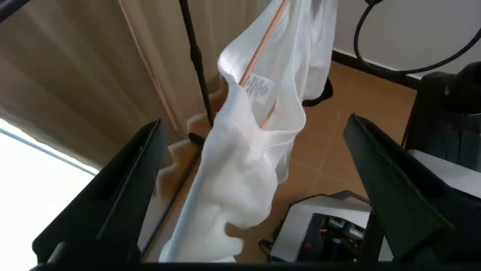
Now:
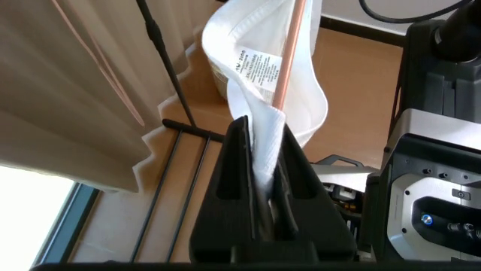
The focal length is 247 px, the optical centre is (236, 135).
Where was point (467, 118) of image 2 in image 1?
[469, 166]
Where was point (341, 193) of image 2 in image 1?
[351, 230]
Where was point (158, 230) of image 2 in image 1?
[167, 237]
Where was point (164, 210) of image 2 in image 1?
[176, 218]
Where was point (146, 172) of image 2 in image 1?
[165, 180]
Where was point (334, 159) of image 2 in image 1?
[347, 194]
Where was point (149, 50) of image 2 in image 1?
[188, 69]
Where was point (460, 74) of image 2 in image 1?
[466, 124]
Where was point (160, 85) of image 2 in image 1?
[192, 102]
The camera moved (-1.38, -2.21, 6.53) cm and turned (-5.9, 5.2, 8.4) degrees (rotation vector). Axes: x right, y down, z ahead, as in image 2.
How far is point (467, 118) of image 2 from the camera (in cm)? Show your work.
Same point in image 1: (469, 166)
Lens distortion: too large to triangulate
Depth ≈ 43.4 cm
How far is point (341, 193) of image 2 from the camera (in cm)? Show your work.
Same point in image 1: (351, 230)
Lens distortion: small
With the camera's turn undone = (351, 230) rotated by (5.9, -5.2, -8.4) degrees = (332, 184)
Disparity in x = 332 - 341 = -9 px, too small to triangulate
Depth ≈ 112.5 cm
